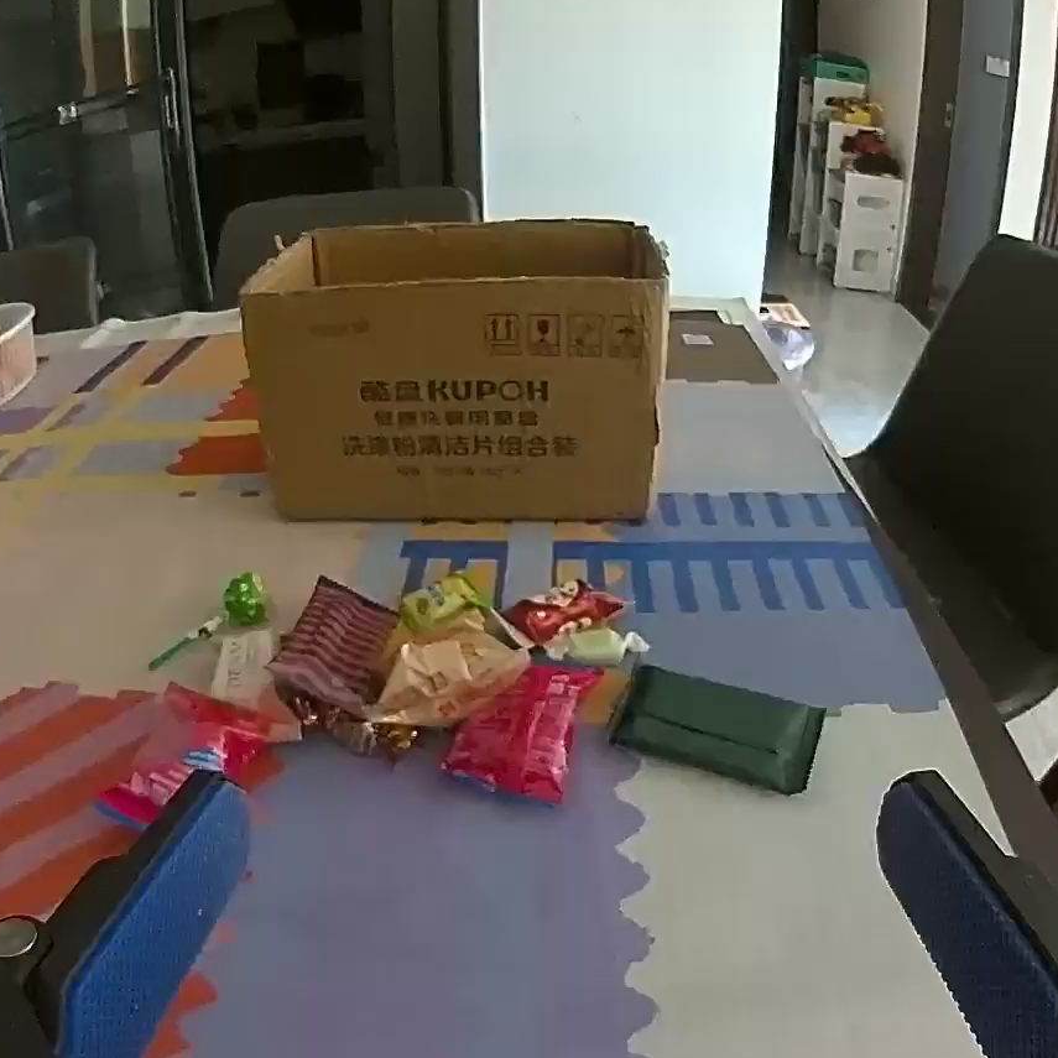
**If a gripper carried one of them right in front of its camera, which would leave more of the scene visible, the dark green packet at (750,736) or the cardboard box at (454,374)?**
the dark green packet

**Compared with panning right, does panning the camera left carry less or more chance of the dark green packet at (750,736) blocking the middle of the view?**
less

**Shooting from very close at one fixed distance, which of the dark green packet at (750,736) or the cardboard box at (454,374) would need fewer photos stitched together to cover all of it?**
the dark green packet

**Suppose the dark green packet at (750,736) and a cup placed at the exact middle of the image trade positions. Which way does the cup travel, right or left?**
right

